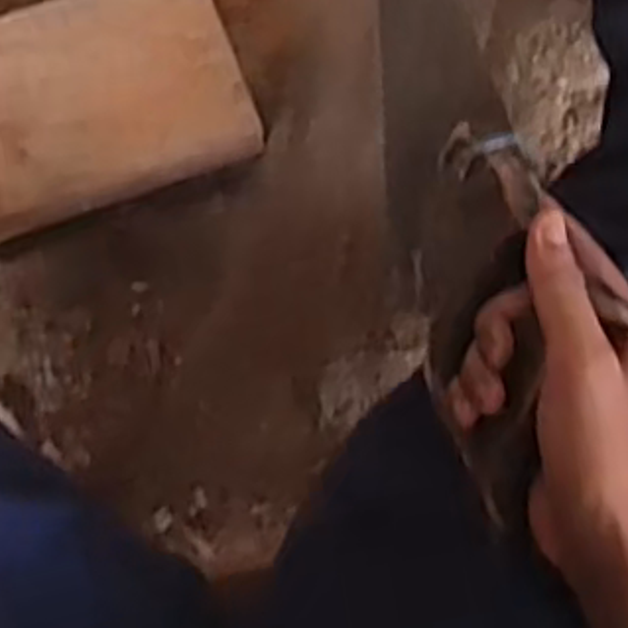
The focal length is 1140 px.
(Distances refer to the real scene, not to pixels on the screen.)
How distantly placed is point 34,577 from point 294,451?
0.221 m

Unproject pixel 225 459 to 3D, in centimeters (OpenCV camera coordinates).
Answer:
(-5.1, 8.4, 69.4)

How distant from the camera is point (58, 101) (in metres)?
0.646

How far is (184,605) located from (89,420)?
0.221m

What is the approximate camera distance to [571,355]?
0.406 metres

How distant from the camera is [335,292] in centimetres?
69.5

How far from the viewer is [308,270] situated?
2.289 feet

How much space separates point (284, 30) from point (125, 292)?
0.191 m

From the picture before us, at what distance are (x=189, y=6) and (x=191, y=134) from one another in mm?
75

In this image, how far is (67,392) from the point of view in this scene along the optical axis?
699 millimetres

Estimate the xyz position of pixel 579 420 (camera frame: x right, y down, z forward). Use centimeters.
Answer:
(9.4, 3.7, 40.4)

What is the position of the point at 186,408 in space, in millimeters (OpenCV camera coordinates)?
(-74, 54, 693)

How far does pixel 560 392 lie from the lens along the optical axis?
409mm

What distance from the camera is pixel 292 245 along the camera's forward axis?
2.292ft

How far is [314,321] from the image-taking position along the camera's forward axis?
2.273ft

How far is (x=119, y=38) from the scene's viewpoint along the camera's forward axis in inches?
25.63
